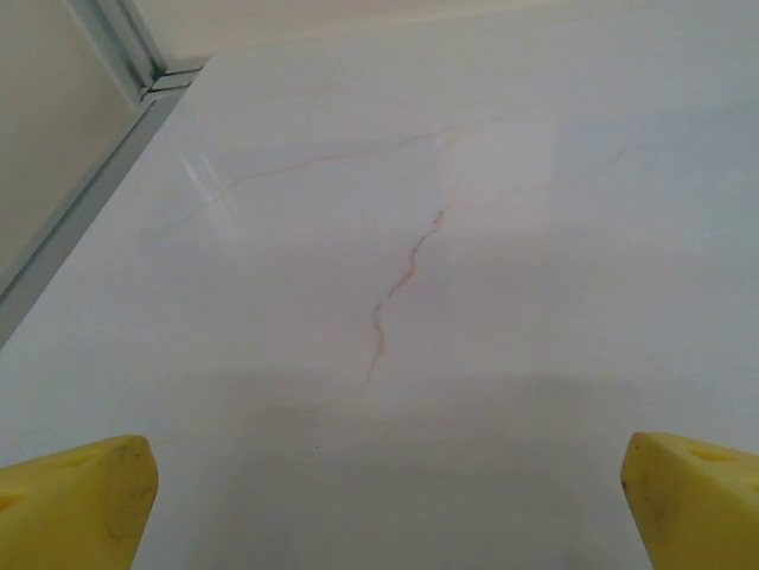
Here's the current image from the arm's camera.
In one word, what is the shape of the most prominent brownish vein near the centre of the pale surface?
Jagged
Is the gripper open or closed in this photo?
The gripper is open.
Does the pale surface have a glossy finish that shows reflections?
Yes, it does.
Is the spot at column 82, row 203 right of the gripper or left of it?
Left.
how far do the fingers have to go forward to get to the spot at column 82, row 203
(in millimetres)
250 mm.
